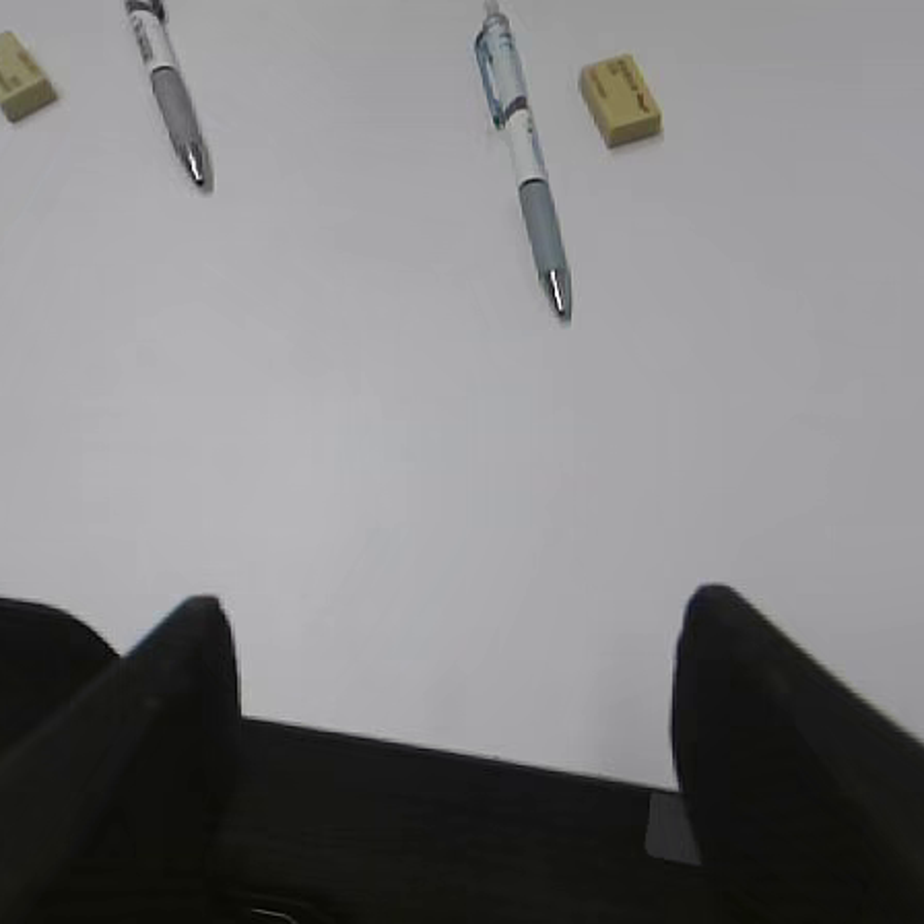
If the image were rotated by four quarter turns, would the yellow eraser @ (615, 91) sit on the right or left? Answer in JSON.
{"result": "right"}
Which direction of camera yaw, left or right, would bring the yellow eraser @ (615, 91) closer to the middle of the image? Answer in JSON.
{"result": "right"}
